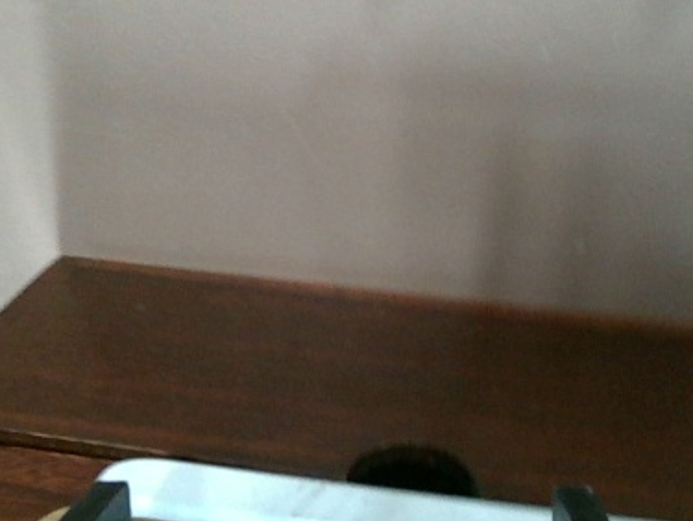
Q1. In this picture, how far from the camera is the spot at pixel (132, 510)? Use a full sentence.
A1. The range from the camera to the spot at pixel (132, 510) is 15.6 centimeters.

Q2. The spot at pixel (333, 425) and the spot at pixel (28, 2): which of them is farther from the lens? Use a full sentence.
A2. Out of the spot at pixel (333, 425) and the spot at pixel (28, 2), the one further from the camera is the spot at pixel (28, 2).

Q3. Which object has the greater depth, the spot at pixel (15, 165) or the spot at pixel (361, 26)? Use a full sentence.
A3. Between the spot at pixel (15, 165) and the spot at pixel (361, 26), the greater distance from the camera belongs to the spot at pixel (15, 165).

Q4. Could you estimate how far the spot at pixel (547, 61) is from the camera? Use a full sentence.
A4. From the lens, the spot at pixel (547, 61) is about 25.6 centimeters away.

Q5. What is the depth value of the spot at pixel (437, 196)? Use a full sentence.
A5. The distance between the lens and the spot at pixel (437, 196) is 29.0 centimeters.

